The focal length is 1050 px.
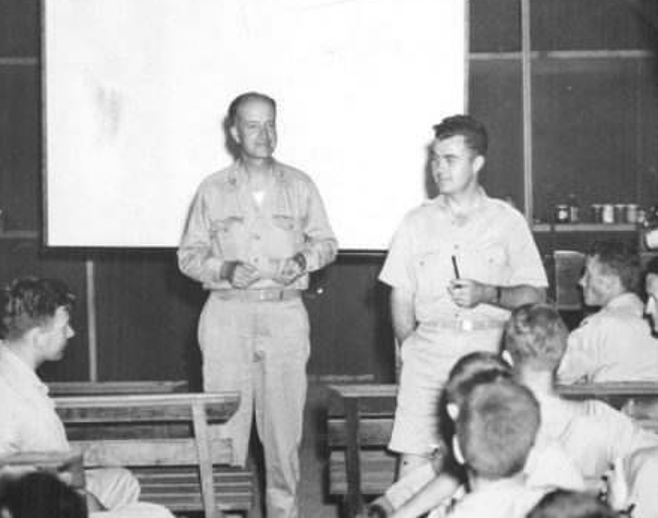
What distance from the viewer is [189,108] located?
19.5 ft

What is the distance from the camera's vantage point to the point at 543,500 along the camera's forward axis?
1868mm

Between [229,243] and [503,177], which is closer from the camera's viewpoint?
[229,243]

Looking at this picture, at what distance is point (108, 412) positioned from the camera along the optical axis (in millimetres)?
3532

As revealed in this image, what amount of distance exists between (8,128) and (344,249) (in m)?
3.37

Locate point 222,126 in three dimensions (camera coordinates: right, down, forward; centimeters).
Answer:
(-60, -75, 597)

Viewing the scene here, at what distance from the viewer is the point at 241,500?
387cm

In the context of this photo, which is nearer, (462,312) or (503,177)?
(462,312)

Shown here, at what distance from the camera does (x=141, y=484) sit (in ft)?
13.1

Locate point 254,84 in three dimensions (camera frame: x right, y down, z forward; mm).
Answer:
(-416, -979, 5925)

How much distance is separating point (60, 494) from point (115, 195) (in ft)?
13.6

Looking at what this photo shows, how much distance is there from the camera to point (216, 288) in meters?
4.46

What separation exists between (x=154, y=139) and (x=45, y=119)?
61 cm

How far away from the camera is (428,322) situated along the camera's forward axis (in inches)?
163

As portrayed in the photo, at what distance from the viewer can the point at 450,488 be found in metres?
2.84

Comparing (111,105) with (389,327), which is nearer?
(111,105)

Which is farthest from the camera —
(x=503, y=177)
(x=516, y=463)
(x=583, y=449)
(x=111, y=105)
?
(x=503, y=177)

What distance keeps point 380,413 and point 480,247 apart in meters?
0.76

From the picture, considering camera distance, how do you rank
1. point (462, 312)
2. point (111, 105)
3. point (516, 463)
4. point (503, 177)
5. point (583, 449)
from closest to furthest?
point (516, 463)
point (583, 449)
point (462, 312)
point (111, 105)
point (503, 177)

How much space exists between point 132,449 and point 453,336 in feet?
4.17

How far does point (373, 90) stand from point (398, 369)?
77.9 inches

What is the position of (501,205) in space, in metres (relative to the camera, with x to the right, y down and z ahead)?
(0.69, -0.21, 4.20)

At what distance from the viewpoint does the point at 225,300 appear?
14.5 feet
